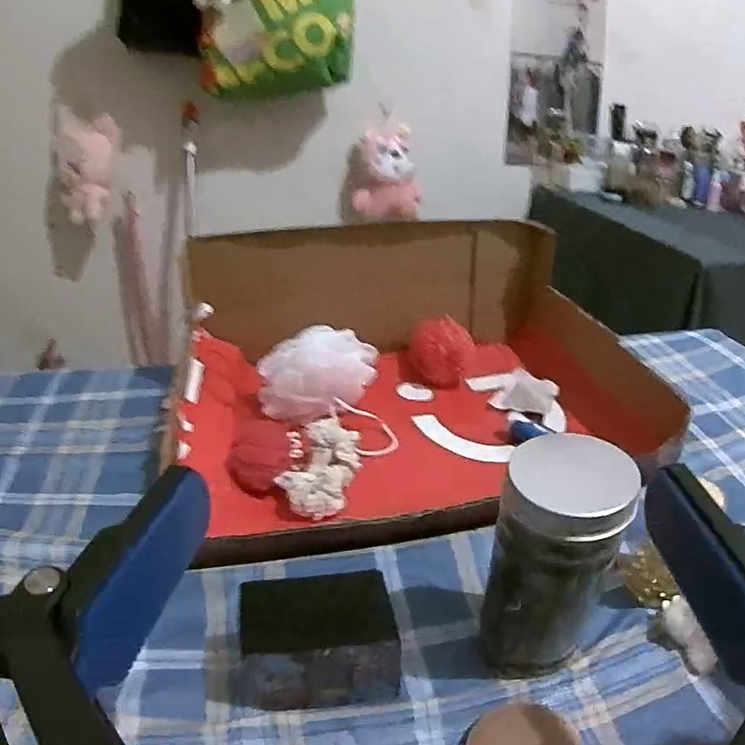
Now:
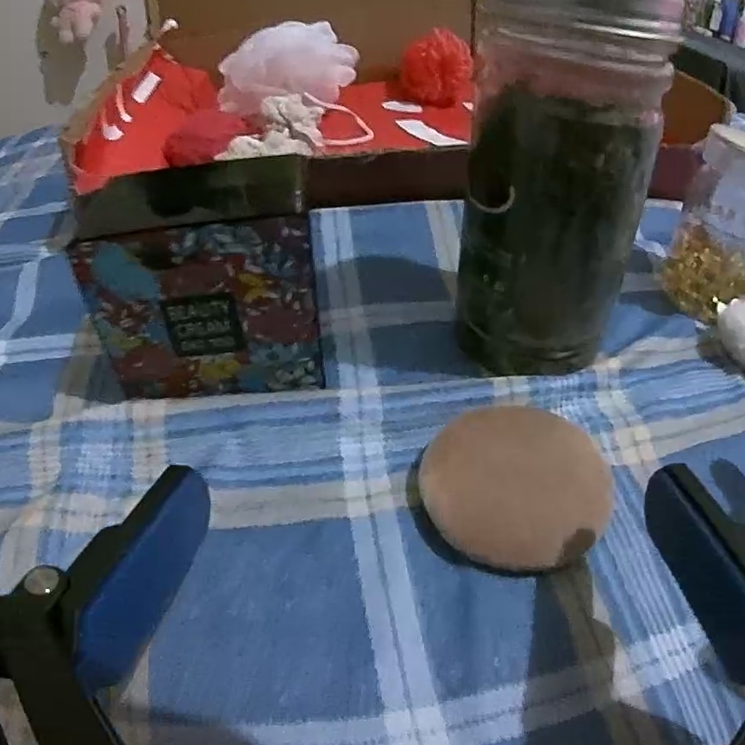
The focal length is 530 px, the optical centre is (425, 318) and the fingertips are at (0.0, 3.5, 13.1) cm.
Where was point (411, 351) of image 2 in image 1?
[450, 661]
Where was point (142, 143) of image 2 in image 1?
[206, 456]
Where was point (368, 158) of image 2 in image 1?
[410, 518]
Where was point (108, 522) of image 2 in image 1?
out of view
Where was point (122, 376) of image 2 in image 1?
[265, 699]
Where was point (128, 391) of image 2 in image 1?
[267, 704]
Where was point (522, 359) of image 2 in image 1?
[524, 668]
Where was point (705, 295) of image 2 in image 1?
[655, 591]
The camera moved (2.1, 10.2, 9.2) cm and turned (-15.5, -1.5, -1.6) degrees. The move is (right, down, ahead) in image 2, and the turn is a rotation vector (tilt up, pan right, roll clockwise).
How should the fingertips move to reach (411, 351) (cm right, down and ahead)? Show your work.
Match in image 1: (450, 661)
Lens distortion: too large to triangulate
Depth ~ 18.6 cm
Right of the camera = (x - centre x) * depth / focal length = (411 - 425) * 18.6 / 530 = -0.5 cm
Down from the camera = (y - centre y) * depth / focal length = (351 - 318) * 18.6 / 530 = 1.2 cm
Offset = (right, down, depth) - fingertips = (-0.5, 1.2, 18.6) - (0.0, 3.5, 13.1) = (-0.5, -2.3, 5.5) cm
Would closing now pinch that exact spot? no
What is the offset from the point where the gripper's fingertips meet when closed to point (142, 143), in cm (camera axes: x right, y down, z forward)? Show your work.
Match in image 1: (206, 456)
Lens distortion: too large to triangulate
Depth ~ 27.0 cm
Right of the camera ~ -16.8 cm
Down from the camera ~ -10.4 cm
Offset = (right, down, depth) - fingertips = (-16.8, -10.4, 27.0) - (0.0, 3.5, 13.1) = (-16.8, -13.9, 13.9) cm
Would closing now pinch that exact spot? no
